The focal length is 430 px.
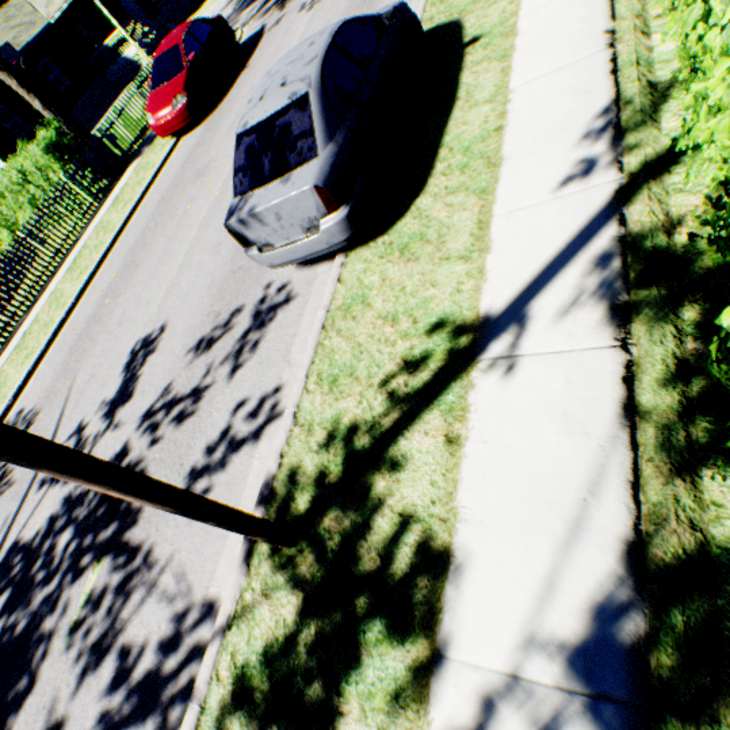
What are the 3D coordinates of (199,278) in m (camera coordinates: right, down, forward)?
(-2.95, -1.53, 8.06)

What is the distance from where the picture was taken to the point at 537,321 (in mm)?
3599

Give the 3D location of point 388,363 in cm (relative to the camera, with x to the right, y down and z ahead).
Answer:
(24, 0, 427)

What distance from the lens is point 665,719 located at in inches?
77.3

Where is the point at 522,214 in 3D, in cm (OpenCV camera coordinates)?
(157, -148, 436)

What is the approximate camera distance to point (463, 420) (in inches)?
137

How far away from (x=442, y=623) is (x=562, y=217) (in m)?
3.60

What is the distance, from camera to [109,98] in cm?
3323

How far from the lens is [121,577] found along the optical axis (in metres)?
4.92

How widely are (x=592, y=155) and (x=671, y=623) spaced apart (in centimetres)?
405

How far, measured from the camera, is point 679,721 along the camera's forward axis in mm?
1936

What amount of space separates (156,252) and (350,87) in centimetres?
648

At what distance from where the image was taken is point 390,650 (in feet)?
9.28

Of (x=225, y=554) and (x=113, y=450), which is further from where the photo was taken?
(x=113, y=450)

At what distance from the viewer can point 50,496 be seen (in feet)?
22.4

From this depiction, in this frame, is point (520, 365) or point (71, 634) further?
point (71, 634)

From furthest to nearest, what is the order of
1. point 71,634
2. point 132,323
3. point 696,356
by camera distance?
point 132,323 → point 71,634 → point 696,356

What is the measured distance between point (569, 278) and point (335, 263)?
3.00 metres

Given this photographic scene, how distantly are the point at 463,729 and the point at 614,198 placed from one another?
4.21 m

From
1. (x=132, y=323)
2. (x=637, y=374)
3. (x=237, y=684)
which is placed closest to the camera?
(x=637, y=374)

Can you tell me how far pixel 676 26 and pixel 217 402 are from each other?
5.38m

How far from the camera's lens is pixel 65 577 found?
216 inches

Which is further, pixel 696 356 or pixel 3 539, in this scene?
pixel 3 539
